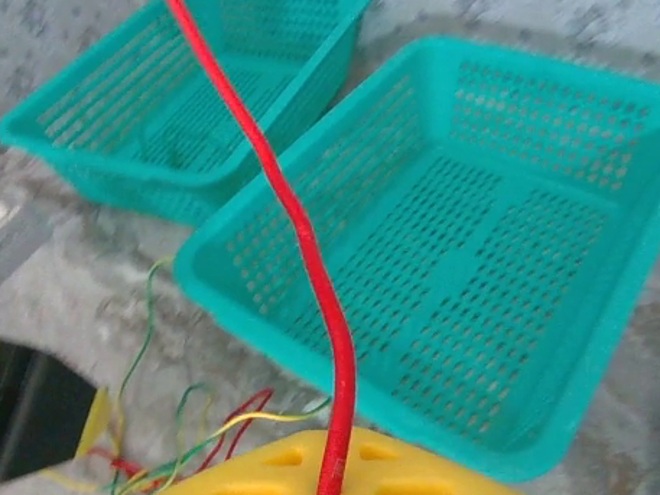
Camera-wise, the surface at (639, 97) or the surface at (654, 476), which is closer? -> The surface at (654, 476), it seems.
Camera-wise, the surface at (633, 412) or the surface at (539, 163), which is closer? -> The surface at (633, 412), it seems.
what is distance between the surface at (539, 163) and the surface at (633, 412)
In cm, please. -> About 23.7cm, straight-line.
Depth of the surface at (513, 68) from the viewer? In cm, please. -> Depth: 49.2cm.
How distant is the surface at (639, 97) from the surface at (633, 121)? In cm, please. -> Somewhere around 2.1cm.
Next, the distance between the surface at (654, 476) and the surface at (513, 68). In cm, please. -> Somewhere around 33.4cm.
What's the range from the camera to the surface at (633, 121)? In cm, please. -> Roughly 45.7cm from the viewpoint.
